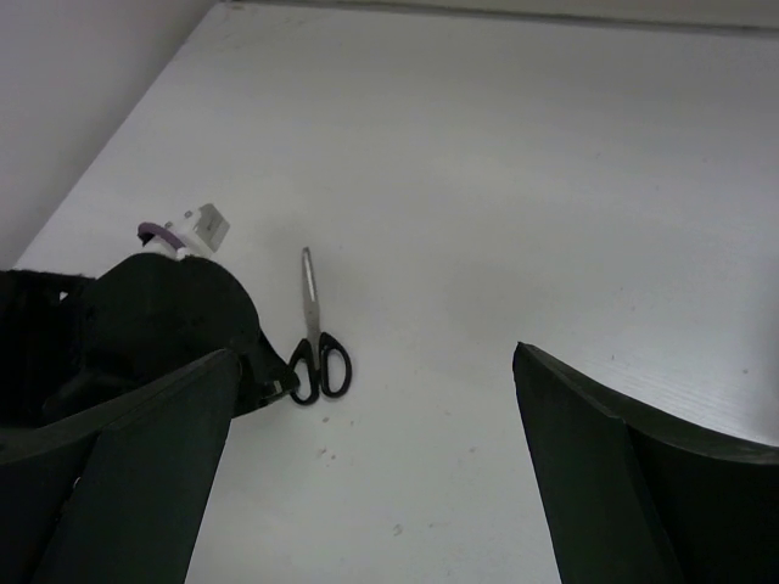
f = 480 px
My fingers vs the scissors: how far apart, left to right? No need to be exact.
=> left by 6 cm
How far does the arm still need to advance before the fingertips are even with the scissors? No need to be exact.
=> 17 cm
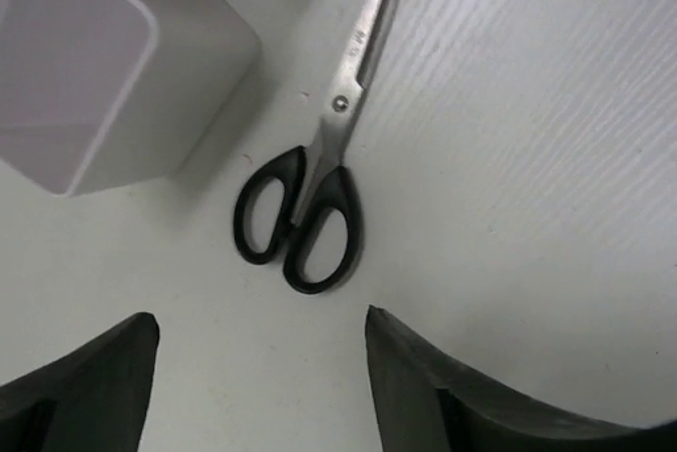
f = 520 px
My fingers vs the white translucent plastic bin @ (84, 53): how far apart, left to right? No need to be exact.
=> left by 8 cm
How far does the arm still need to advance before the fingertips are even with the white translucent plastic bin @ (84, 53)? No need to be exact.
=> 13 cm
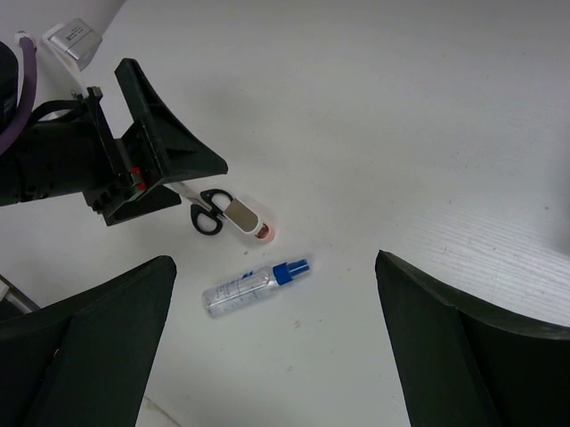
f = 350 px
My fingers vs the black-handled scissors: how far apart, left to right? No need to be exact.
=> left by 10 cm
How far does the arm still need to advance before the fingertips are even with the bottle? No need to be exact.
=> 11 cm
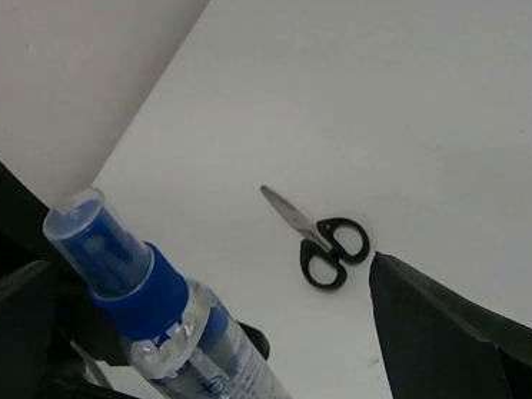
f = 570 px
My fingers vs the scissors: how far apart, left to right? No need to be exact.
=> right by 8 cm
How far does the arm still need to advance before the fingertips are even with the scissors? No need to be exact.
=> 20 cm
